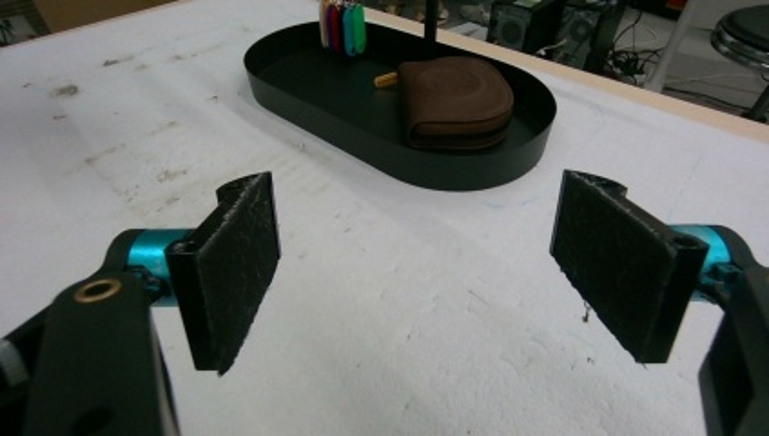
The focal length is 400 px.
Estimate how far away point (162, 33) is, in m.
0.499
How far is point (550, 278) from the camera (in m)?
0.218
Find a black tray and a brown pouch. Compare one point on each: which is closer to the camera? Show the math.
Black tray: at (311, 84), depth ~ 38.7 cm
Brown pouch: at (456, 88), depth ~ 31.2 cm
Comparison: 31.2 < 38.7
Answer: brown pouch
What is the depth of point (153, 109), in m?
0.361
